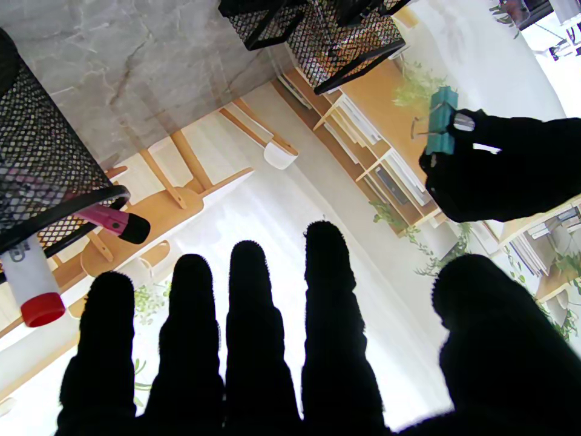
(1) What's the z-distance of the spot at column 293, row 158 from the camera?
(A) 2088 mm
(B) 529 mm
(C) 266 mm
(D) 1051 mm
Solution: (B)
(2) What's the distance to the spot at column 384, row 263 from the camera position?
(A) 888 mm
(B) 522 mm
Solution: (B)
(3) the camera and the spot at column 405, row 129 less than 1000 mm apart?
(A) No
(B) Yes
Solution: (B)
